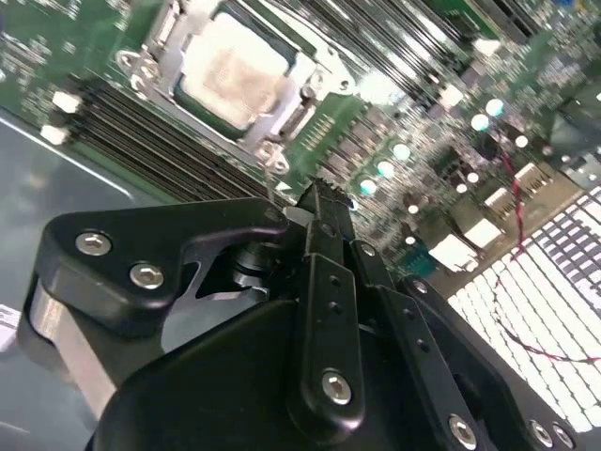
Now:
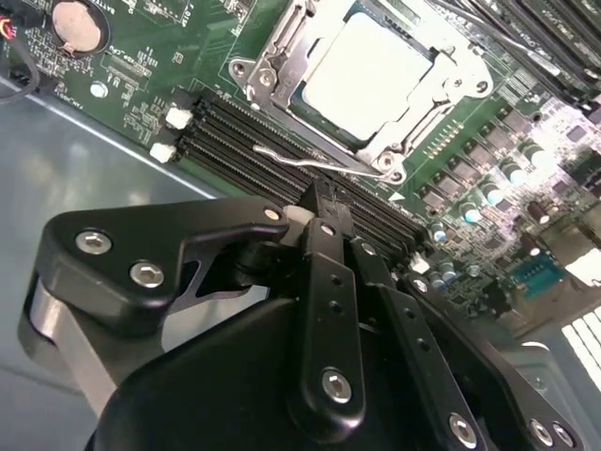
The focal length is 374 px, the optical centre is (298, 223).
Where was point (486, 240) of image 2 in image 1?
[371, 230]
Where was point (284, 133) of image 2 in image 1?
[172, 122]
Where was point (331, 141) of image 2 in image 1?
[213, 130]
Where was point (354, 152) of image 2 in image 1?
[235, 141]
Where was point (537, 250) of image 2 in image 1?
[412, 239]
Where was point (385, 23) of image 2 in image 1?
[249, 24]
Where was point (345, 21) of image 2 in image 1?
[212, 19]
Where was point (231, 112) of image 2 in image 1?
[121, 100]
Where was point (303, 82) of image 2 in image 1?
[183, 74]
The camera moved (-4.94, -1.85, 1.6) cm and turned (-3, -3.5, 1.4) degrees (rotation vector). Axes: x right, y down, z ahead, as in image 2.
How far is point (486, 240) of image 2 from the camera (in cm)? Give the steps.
Same point in image 1: (371, 230)
Lens distortion: small
Corrected for the turn = (371, 230) rotated by (3, 3.5, -1.4) degrees = (395, 208)
Shift in x = 395 - 486 = -91 px
Pixels from centre = 395 - 298 = 97 px
Depth = (focal length * move right - pixels from centre * move ahead) / shift = (374 * (-4.94) - 97 * 1.6) / (-91) = (-1847.56 - 155.2) / (-91) = -2002.76 / (-91) = 22.0 cm
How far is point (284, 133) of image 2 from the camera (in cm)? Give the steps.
Same point in image 1: (172, 122)
Lens distortion: small
Corrected for the turn = (172, 122) rotated by (3, 3.5, -1.4) degrees = (193, 106)
Shift in x = 193 - 284 = -91 px
Pixels from centre = 193 - 298 = -105 px
Depth = (focal length * move right - pixels from centre * move ahead) / shift = (374 * (-4.94) - (-105) * 1.6) / (-91) = (-1847.56 - (-168)) / (-91) = -1679.56 / (-91) = 18.5 cm
